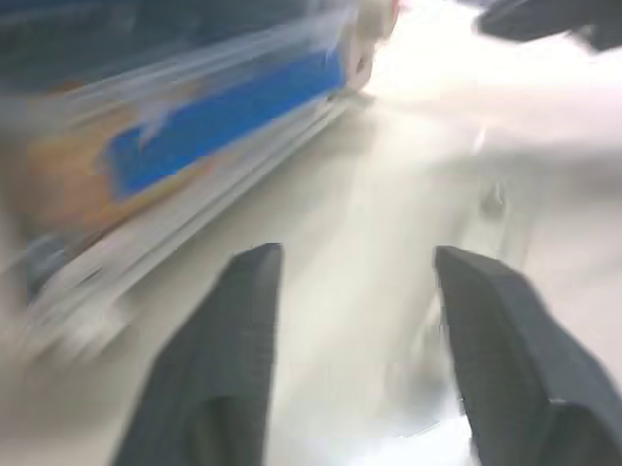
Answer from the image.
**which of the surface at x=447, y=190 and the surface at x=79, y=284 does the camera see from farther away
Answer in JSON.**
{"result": "surface at x=447, y=190"}

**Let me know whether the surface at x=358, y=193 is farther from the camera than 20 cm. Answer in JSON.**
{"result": true}

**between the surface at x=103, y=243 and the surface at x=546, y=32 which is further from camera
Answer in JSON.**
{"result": "surface at x=546, y=32"}

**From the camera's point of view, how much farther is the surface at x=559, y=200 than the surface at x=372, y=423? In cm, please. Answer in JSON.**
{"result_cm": 11.8}

